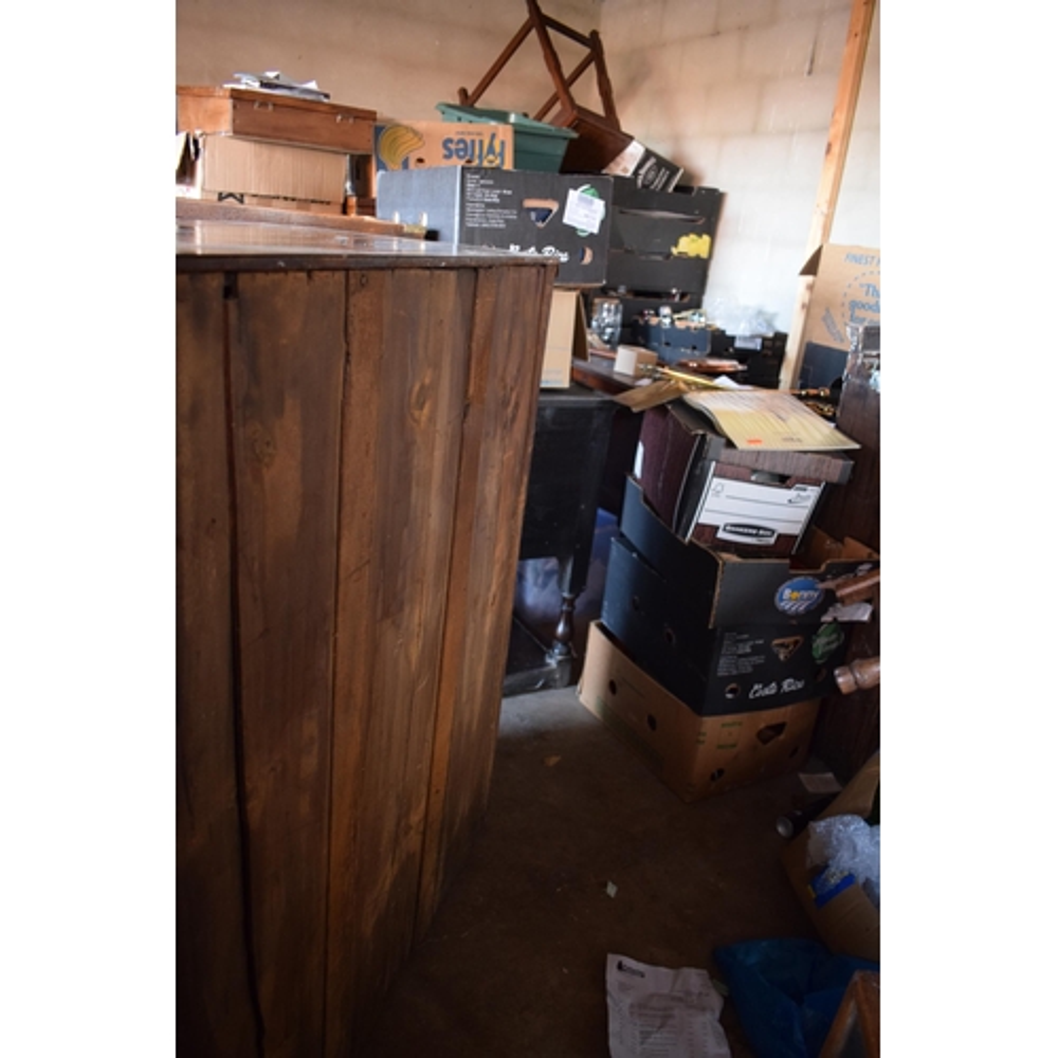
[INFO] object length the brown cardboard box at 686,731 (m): 0.540
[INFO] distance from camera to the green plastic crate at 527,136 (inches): 130.1
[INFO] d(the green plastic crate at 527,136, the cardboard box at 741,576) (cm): 156.8
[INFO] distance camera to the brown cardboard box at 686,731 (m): 2.597
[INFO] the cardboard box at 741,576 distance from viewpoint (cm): 244.8
